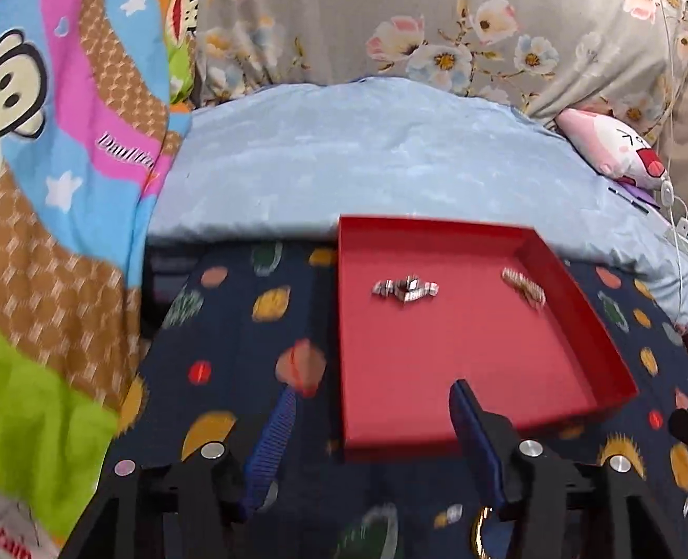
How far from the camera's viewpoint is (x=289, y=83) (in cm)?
93.3

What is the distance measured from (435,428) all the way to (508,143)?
0.786m

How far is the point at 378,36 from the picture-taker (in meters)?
0.804

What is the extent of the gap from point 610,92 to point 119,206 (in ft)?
4.601

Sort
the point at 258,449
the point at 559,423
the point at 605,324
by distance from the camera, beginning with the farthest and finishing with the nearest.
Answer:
the point at 605,324, the point at 559,423, the point at 258,449

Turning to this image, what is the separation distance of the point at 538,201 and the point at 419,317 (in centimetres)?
33.9

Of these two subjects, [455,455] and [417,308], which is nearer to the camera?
[455,455]

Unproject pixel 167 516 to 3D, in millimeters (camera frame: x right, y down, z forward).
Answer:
(-125, 156, 149)

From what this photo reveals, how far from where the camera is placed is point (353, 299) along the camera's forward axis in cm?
31.0

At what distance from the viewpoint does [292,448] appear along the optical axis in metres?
0.199

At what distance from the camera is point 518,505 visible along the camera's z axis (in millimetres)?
53

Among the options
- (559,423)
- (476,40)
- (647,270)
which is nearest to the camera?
(559,423)

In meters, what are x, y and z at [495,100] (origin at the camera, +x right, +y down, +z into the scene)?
(0.520, -0.651, 0.928)

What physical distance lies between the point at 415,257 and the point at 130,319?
32.9 cm

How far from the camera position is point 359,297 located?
1.028ft

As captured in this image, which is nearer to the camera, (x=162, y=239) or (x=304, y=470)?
(x=304, y=470)

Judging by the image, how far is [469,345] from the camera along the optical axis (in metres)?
0.270

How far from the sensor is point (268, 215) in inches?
14.01

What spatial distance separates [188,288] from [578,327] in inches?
16.15

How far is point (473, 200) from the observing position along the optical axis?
41.8cm

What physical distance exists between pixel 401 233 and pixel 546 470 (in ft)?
1.020

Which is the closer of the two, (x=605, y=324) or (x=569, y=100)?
(x=605, y=324)

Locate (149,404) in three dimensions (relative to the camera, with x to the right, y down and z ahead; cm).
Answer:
(-16.3, 9.9, 21.6)
